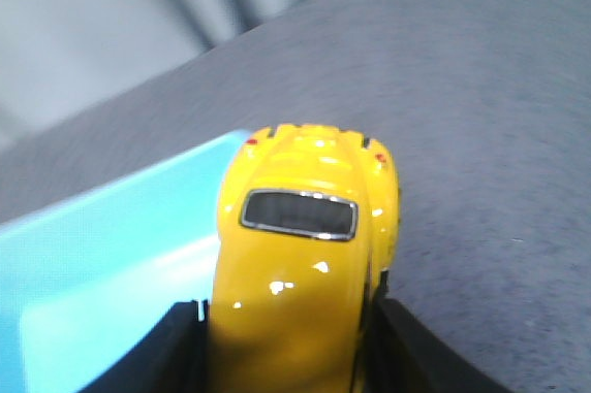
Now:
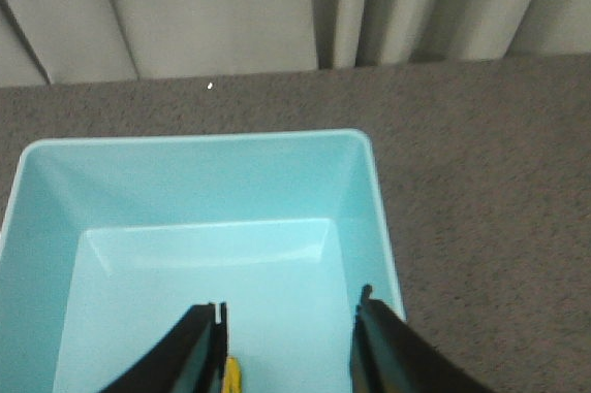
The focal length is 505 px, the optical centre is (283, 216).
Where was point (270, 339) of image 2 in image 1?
hidden
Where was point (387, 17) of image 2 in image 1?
out of view
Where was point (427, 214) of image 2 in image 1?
hidden
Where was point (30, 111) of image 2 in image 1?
out of view
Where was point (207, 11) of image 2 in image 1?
[52, 45]
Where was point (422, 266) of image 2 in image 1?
hidden
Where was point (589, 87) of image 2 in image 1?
out of view
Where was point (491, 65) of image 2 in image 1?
out of view
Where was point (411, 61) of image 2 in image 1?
[300, 0]
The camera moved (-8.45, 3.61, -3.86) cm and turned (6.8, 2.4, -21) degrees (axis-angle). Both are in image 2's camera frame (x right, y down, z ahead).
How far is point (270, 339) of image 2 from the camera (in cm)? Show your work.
In image 1: hidden, so can't triangulate
Depth ≈ 38.3 cm
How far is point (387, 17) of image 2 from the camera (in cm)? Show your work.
In image 1: out of view, so can't triangulate
Depth ≈ 53.6 cm
